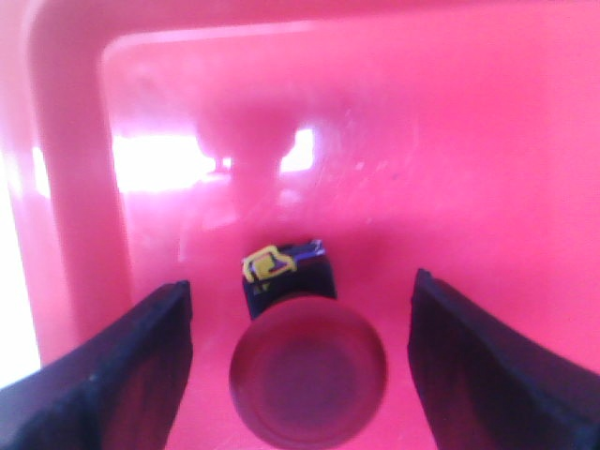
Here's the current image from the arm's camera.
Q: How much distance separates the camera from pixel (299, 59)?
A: 17.5 cm.
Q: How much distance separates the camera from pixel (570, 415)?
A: 6.2 cm.
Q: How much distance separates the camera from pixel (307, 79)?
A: 17.6 cm.
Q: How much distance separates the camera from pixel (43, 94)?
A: 15.2 cm.
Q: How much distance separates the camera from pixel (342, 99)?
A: 17.9 cm.
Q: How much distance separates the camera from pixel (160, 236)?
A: 17.8 cm.
